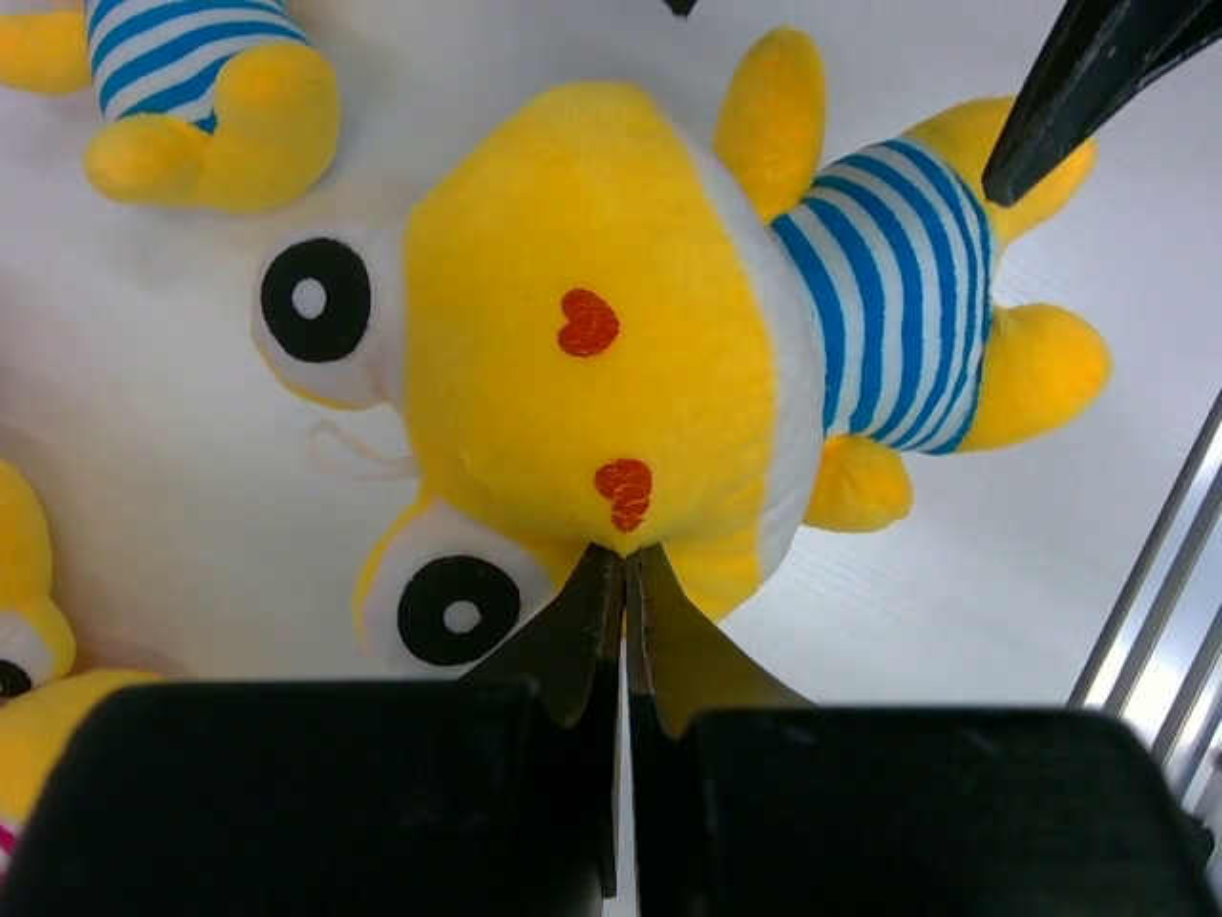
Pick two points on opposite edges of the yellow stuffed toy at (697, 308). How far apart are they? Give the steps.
True span ≈ 10.3 cm
Endpoints: (616, 82), (785, 553)
Span in pixels = √((785 - 616)² + (553 - 82)²) = 500 px
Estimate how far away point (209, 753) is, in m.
0.03
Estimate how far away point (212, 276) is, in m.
0.33
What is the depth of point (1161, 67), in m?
0.13
